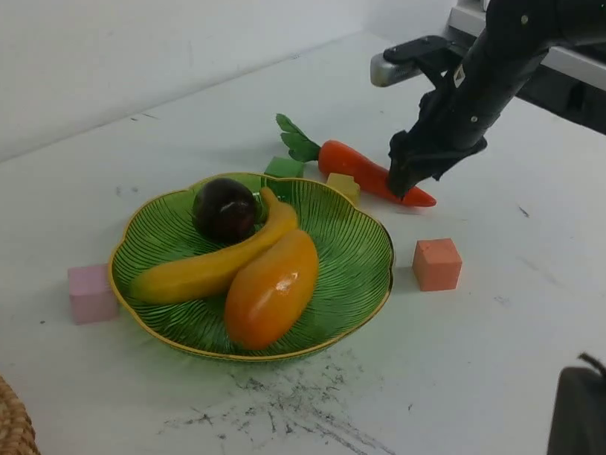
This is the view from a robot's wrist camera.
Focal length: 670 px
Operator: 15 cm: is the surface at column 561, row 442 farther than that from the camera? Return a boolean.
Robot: false
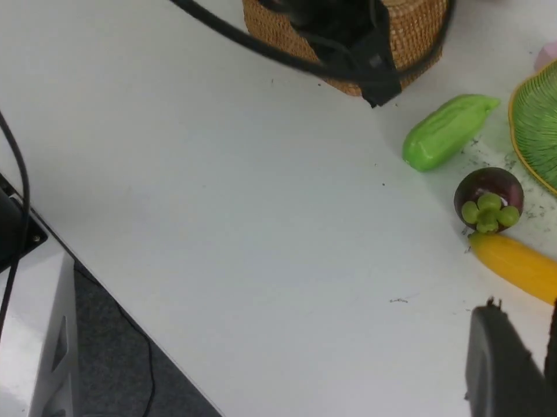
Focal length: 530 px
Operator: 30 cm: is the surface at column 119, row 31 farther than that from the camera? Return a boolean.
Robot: true
